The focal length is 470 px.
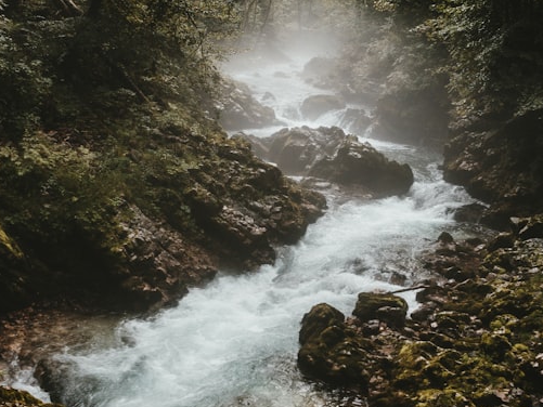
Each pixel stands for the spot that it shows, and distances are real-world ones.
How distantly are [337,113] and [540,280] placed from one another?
20170 mm

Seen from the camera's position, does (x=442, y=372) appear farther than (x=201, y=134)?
No

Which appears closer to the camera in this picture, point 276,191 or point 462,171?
point 276,191

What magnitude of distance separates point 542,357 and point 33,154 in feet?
30.0

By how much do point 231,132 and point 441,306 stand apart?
1568 centimetres

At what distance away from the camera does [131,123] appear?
11.6 metres

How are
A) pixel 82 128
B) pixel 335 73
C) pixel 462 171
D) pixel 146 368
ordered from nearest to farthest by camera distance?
pixel 146 368, pixel 82 128, pixel 462 171, pixel 335 73

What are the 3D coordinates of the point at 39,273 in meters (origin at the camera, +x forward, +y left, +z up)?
(8.45, 4.10, -1.19)

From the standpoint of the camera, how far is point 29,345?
758 cm

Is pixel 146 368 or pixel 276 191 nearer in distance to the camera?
pixel 146 368

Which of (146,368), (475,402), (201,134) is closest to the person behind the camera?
(475,402)

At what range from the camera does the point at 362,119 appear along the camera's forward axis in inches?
1004

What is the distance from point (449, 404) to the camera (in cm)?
627

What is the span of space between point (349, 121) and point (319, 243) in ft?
47.6

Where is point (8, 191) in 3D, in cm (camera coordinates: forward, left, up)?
(859, 484, 26)

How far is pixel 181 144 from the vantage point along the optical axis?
12.2m

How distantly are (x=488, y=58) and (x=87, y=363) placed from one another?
39.7 feet

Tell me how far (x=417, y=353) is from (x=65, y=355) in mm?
5394

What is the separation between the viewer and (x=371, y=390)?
23.4 ft

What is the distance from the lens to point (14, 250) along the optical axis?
8.05 m

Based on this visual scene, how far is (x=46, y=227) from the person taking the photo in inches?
343

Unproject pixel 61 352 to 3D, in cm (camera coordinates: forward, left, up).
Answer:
(764, 330, -229)

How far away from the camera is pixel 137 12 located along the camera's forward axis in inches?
477
